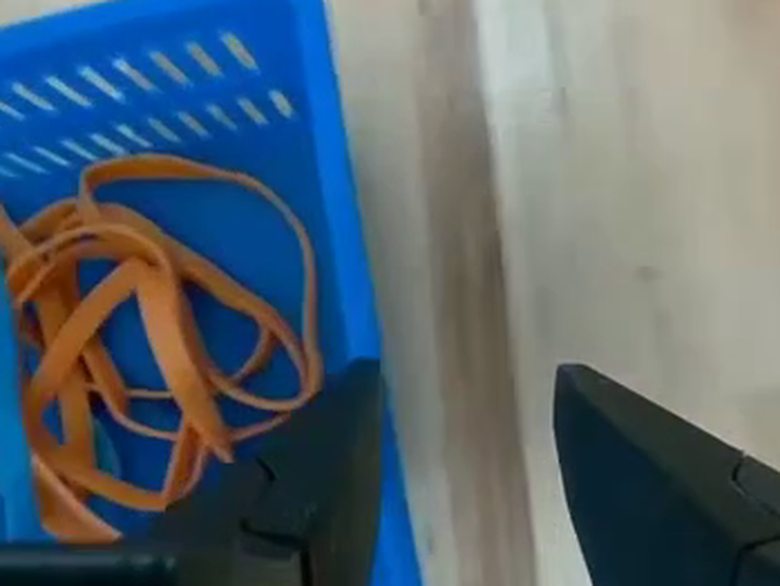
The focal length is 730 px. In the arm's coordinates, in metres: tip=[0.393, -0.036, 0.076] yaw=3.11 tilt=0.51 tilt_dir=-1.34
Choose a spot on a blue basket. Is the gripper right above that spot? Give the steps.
Blue basket: at (182, 70)
Spot straight below the gripper: (485, 401)
Offset right in the image ≈ -0.054 m
Offset up in the image ≈ 0.062 m
Image right, in the arm's axes = (cos(yaw), sin(yaw)) = (cos(3.11), sin(3.11)) = (-1.000, 0.032)
Image up, in the arm's axes = (-sin(yaw), cos(yaw)) = (-0.032, -1.000)
Move = offset right × image right + offset up × image up = -0.054 × (-1.000, 0.032) + 0.062 × (-0.032, -1.000) = (0.052, -0.064) m
Target = tip + move = (0.393, -0.036) + (0.052, -0.064) = (0.445, -0.100) m
Length of the move = √(0.052² + (-0.064)²) = 0.082 m
Lined up (within 0.02 m)? 0.082 ≥ 0.02, so no
